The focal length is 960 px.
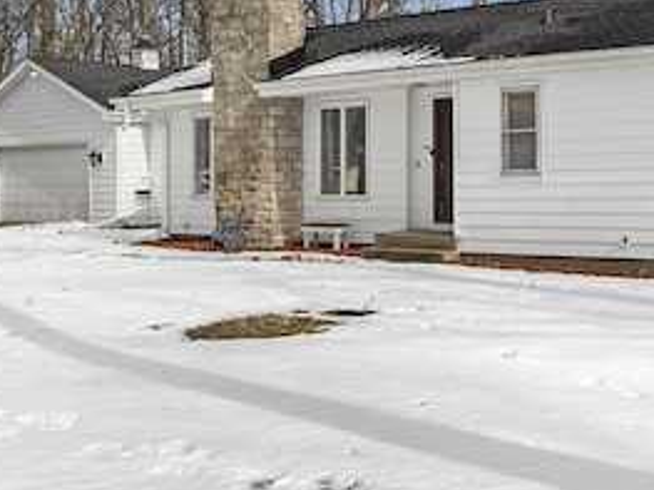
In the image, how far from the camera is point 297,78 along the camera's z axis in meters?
14.2

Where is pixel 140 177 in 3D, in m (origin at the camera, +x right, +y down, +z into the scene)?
(-3.76, -1.43, 20.77)

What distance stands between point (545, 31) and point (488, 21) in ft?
5.58

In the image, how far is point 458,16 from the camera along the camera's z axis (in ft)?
47.8

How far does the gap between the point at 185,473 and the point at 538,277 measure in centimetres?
692

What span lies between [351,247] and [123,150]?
7951mm

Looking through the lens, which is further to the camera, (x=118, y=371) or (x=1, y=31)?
(x=1, y=31)

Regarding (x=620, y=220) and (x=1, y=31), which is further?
(x=1, y=31)

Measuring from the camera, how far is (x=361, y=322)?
779 centimetres

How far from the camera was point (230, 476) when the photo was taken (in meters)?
4.15

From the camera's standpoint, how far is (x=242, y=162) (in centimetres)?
1520

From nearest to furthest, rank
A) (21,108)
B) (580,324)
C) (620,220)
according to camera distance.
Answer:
(580,324) → (620,220) → (21,108)

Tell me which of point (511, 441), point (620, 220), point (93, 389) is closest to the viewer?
point (511, 441)

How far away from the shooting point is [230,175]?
15.4 metres

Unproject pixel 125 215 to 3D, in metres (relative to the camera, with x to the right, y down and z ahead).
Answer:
(-3.95, -0.65, 20.33)

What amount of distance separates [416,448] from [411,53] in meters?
9.79

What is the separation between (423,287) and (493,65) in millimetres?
3361

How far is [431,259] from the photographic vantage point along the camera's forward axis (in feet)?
41.1

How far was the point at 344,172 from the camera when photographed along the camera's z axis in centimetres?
1459

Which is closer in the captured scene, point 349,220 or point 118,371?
point 118,371

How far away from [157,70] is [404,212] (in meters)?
11.7

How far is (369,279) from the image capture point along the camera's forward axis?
10.6 metres

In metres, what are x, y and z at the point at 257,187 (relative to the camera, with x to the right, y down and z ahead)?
(-1.02, -0.89, 14.98)
